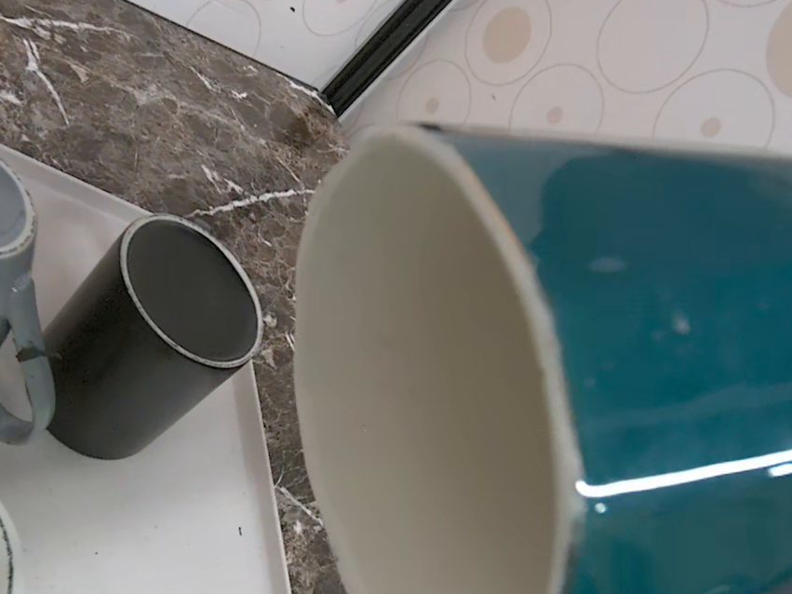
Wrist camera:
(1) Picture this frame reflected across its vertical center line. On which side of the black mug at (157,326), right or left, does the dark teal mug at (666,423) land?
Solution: Left
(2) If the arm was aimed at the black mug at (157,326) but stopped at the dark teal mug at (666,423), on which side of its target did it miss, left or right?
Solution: Right
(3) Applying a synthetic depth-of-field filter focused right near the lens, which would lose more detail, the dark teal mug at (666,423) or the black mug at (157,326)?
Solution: The black mug
